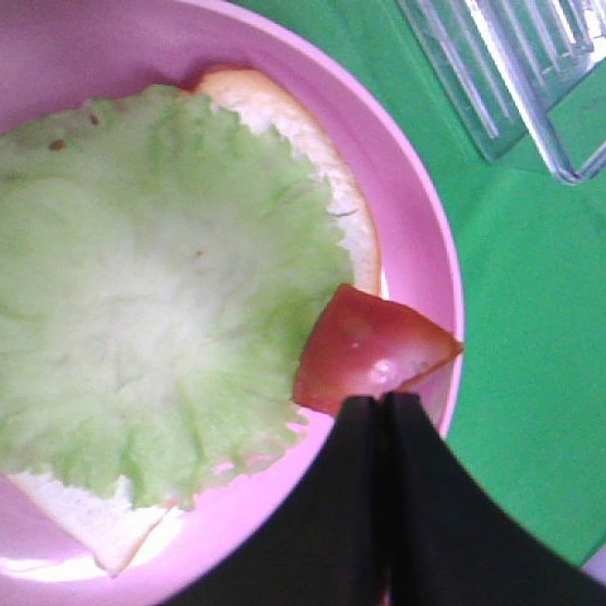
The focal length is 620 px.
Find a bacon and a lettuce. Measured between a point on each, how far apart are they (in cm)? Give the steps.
Bacon: at (366, 349), depth ≈ 17.1 cm
Lettuce: at (140, 292), depth ≈ 17.3 cm
Offset in the image plane ≈ 6.4 cm
Depth offset = 17.3 - 17.1 = 0.2 cm
Distance = sqrt(offset in the image plane^2 + depth offset^2) = sqrt(6.4^2 + 0.2^2) = 6.4 cm
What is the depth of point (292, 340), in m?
0.193
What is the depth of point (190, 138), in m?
0.172
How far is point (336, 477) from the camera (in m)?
0.087
